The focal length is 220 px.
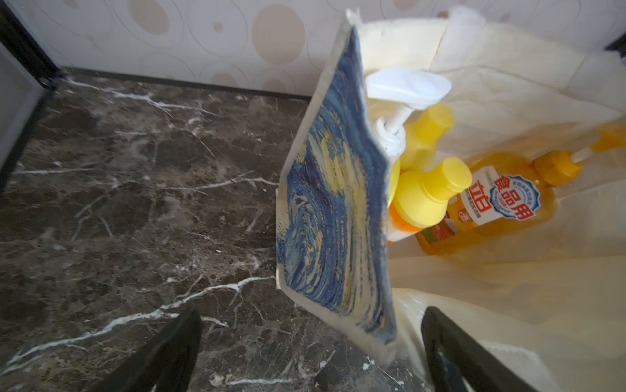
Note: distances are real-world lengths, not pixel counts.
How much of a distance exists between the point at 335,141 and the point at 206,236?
0.285m

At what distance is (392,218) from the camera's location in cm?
21.3

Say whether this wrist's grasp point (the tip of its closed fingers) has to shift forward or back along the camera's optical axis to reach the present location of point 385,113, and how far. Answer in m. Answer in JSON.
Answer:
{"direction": "forward", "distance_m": 0.062}

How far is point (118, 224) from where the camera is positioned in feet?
1.050

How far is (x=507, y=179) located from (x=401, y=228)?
0.556 ft

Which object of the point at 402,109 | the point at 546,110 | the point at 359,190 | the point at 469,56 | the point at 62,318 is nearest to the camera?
the point at 359,190

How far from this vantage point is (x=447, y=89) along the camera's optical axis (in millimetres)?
133

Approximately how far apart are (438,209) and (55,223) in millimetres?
481

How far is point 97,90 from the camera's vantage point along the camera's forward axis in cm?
40.2

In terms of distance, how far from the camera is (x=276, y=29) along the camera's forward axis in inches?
16.56

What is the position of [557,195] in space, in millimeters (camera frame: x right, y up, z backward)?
(313, 0, -276)

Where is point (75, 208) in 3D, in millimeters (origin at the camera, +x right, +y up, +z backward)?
(-340, -18, -316)

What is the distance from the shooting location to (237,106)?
45.8 centimetres

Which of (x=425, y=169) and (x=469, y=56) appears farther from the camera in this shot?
(x=425, y=169)

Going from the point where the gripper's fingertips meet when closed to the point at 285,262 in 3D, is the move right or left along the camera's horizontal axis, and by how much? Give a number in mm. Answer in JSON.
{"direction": "left", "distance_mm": 34}

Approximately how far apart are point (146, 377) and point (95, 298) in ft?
1.052

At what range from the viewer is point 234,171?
1.301ft

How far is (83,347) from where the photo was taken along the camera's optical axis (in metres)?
0.258

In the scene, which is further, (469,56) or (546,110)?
(546,110)

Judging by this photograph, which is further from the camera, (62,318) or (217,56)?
(217,56)

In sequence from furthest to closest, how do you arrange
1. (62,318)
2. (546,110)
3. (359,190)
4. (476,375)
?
(62,318) > (546,110) > (359,190) > (476,375)

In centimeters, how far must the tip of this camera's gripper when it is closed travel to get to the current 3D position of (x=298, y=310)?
25.5

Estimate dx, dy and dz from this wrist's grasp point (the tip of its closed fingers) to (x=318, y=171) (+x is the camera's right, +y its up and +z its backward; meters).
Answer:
(0.006, 0.067, -0.070)

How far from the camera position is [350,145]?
12.0 cm

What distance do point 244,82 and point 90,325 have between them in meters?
0.470

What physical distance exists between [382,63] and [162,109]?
0.432 metres

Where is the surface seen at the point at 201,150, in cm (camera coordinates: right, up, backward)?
(-19.7, 7.6, -39.8)
